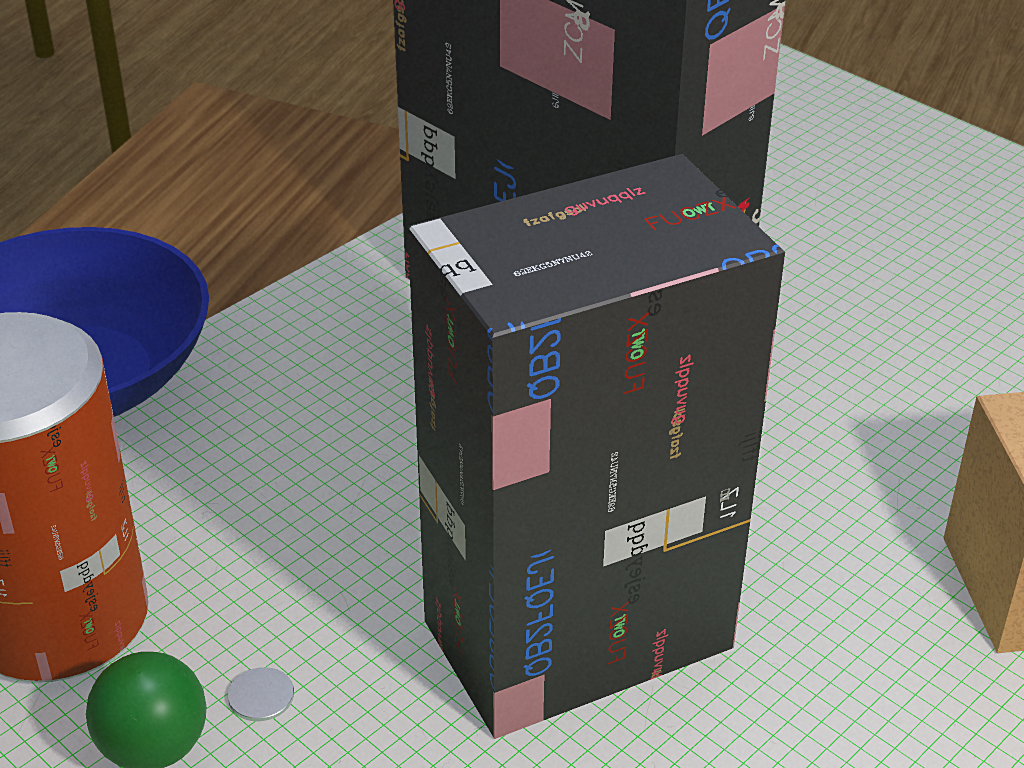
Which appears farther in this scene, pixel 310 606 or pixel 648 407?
pixel 310 606

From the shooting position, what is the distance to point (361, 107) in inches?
94.47

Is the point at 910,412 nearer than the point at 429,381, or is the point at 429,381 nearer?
the point at 429,381

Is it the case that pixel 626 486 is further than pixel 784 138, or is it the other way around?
pixel 784 138

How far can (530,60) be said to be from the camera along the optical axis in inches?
26.04

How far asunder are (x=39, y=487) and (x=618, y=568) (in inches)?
7.49

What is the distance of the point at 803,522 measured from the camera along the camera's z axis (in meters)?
0.672

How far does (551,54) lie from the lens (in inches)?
25.63

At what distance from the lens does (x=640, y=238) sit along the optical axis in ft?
1.677

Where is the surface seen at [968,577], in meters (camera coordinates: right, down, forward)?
(0.173, 0.073, 0.641)

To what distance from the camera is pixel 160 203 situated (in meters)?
0.847

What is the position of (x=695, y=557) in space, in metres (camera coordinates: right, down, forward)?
(0.062, 0.059, 0.577)

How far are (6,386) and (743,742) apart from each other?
0.905 feet

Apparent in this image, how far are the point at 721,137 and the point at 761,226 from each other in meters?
0.190

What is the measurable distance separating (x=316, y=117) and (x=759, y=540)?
1.246ft

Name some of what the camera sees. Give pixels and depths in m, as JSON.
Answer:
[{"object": "box", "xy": [588, 432], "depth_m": 0.516}, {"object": "coin", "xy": [260, 694], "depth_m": 0.601}]

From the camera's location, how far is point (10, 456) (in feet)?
1.755

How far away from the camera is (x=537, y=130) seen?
2.225 ft
